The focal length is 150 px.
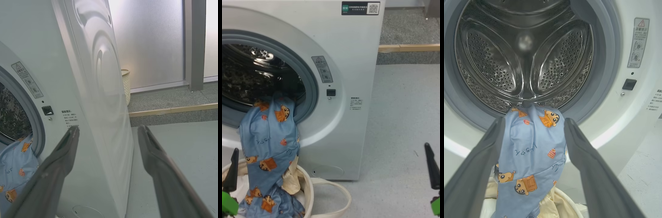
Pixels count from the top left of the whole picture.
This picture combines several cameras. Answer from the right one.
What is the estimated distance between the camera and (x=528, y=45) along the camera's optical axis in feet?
1.850

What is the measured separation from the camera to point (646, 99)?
31.7 cm

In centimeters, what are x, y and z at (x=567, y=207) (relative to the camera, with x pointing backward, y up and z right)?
(-38.0, -24.8, 3.6)

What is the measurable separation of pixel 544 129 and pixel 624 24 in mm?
251

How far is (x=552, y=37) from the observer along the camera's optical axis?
1.852ft

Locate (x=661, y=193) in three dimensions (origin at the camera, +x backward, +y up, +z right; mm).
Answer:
(-707, -382, 489)

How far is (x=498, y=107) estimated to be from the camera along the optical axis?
40.3cm

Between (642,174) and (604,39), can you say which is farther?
(642,174)

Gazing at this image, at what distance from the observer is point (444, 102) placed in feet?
0.899

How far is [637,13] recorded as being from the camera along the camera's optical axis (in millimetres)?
236

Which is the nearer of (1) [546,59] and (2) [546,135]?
(2) [546,135]

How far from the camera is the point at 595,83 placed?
1.028 ft

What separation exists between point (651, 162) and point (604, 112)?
0.709 m

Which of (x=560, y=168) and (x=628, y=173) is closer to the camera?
(x=560, y=168)

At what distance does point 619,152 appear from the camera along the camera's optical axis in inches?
16.10

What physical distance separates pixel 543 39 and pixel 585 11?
1.154 feet

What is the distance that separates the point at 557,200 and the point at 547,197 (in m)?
0.050
